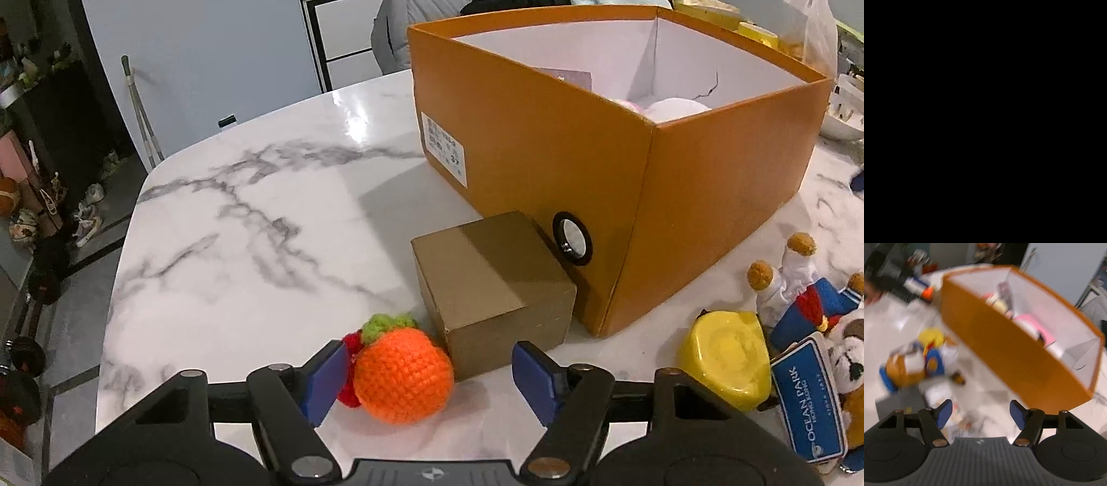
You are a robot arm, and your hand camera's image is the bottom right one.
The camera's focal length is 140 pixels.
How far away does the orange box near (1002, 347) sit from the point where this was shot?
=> 0.205 metres, roughly.
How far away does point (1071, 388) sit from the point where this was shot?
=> 0.151 metres, roughly.
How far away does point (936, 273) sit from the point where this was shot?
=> 0.451 metres, roughly.
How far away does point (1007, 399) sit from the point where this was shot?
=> 0.234 metres, roughly.
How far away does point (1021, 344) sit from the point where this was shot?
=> 0.177 metres, roughly.
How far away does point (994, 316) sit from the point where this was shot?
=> 0.184 metres, roughly.
